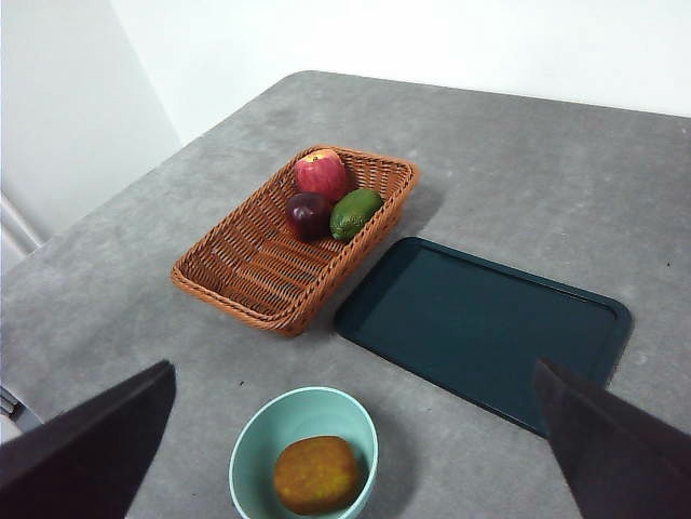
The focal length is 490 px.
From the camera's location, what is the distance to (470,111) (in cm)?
79.6

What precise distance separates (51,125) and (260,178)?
34.18 inches

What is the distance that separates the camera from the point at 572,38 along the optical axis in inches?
27.56

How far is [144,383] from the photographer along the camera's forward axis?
10.8cm

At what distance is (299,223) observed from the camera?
59.7 centimetres

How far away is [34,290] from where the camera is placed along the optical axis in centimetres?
69.2

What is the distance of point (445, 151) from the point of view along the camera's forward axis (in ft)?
2.396

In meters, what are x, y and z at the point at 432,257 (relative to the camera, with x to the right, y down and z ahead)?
(0.093, 0.000, 0.576)

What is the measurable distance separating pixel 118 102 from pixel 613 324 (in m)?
1.388

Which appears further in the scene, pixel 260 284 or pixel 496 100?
pixel 496 100

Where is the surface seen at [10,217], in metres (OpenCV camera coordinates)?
(-0.935, -0.109, 1.327)

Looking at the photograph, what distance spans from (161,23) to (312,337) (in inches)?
41.09

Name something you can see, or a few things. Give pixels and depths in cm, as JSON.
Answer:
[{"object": "red apple", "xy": [322, 173], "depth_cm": 62.4}]

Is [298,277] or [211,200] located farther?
[211,200]

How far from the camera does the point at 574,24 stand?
0.686 meters

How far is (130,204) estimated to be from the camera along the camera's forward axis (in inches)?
31.67

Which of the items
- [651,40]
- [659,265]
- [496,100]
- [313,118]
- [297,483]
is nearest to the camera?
[297,483]

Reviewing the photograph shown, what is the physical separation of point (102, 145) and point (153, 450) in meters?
1.513
